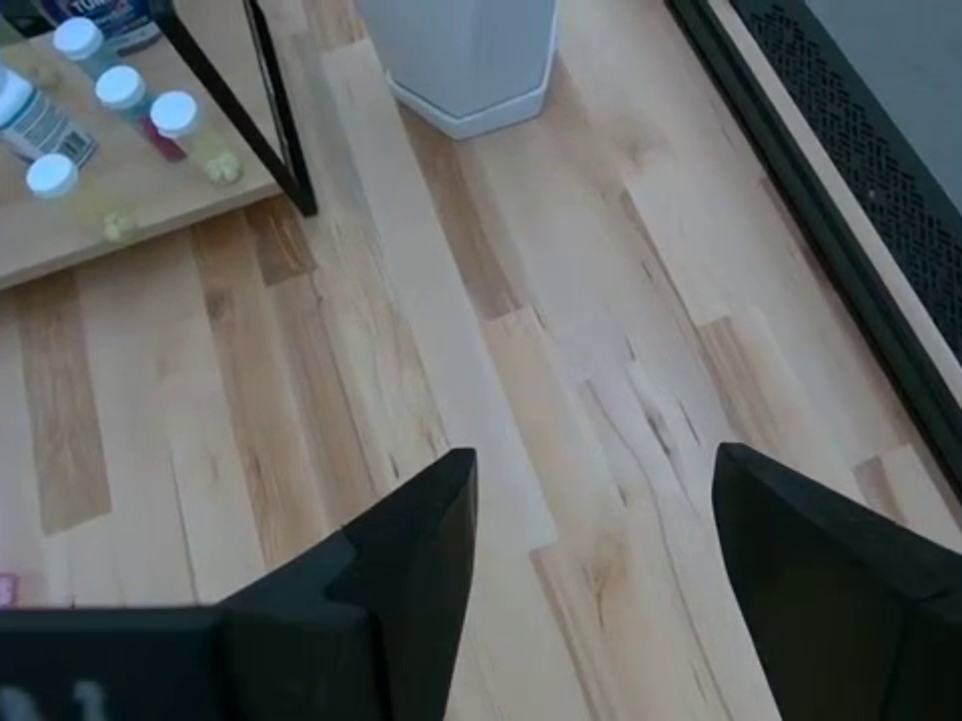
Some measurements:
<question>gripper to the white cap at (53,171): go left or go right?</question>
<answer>left</answer>
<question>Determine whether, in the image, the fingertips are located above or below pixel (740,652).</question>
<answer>above</answer>
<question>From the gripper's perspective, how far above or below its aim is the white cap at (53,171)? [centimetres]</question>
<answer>3.1 cm up</answer>
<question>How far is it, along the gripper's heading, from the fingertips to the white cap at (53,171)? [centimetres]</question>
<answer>28.3 cm</answer>
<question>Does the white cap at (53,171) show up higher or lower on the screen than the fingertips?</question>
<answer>higher</answer>
